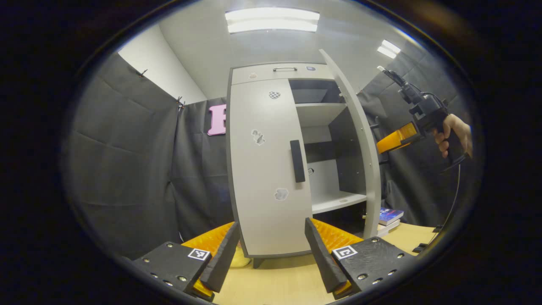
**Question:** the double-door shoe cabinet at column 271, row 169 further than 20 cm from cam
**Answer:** yes

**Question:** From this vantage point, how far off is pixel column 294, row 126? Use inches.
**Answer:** ~19 in

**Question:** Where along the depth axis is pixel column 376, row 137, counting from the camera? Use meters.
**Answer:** ~0.64 m

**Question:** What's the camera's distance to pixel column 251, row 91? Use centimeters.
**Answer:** ~53 cm

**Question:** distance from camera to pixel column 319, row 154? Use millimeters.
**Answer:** ~719 mm

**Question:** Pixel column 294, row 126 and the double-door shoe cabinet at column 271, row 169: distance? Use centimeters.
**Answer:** ~20 cm

